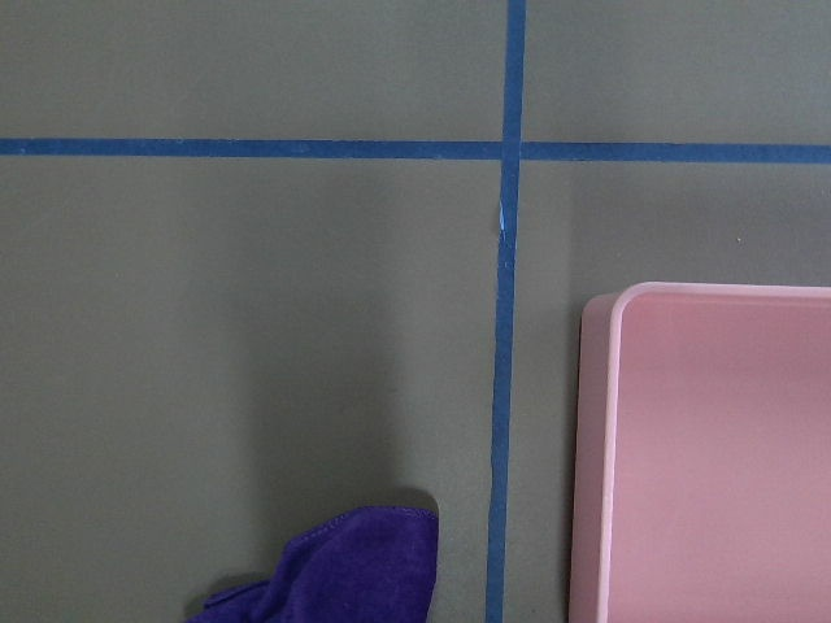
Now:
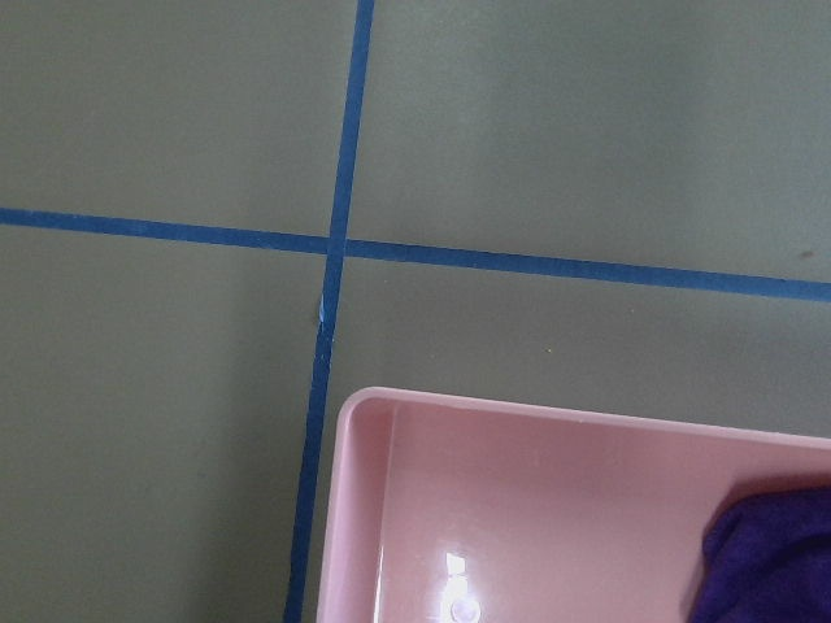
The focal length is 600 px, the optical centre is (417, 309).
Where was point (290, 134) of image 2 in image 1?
[450, 33]
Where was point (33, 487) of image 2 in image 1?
[225, 418]
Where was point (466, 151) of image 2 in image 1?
[642, 36]
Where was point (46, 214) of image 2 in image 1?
[197, 142]
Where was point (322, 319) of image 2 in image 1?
[503, 227]
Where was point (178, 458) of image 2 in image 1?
[369, 377]
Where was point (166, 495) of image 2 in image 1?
[362, 413]
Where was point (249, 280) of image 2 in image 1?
[423, 194]
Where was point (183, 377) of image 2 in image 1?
[365, 297]
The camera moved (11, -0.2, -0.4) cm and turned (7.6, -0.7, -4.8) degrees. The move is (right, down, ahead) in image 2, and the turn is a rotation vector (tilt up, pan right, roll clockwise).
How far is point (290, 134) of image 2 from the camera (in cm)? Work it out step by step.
In image 1: (450, 33)
Lens distortion: small
With the camera's turn undone = (450, 33) rotated by (-7.6, 0.7, 4.8) degrees = (474, 128)
Shift in x = 474 − 290 = 184 px
Pixels from centre = 474 − 417 = 57 px
Depth = (focal length × move right − pixels from centre × move ahead) / shift = (600 × 11 − 57 × (-0.4)) / 184 = (6600 − (-22.8)) / 184 = 6622.8 / 184 = 36.0 cm
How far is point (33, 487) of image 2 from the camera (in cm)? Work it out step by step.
In image 1: (225, 418)
Lens distortion: small
With the camera's turn undone = (225, 418) rotated by (-7.6, 0.7, 4.8) degrees = (215, 485)
Shift in x = 215 − 33 = 182 px
Pixels from centre = 215 − 417 = -202 px
Depth = (focal length × move right − pixels from centre × move ahead) / shift = (600 × 11 − (-202) × (-0.4)) / 182 = (6600 − 80.8) / 182 = 6519.2 / 182 = 35.8 cm
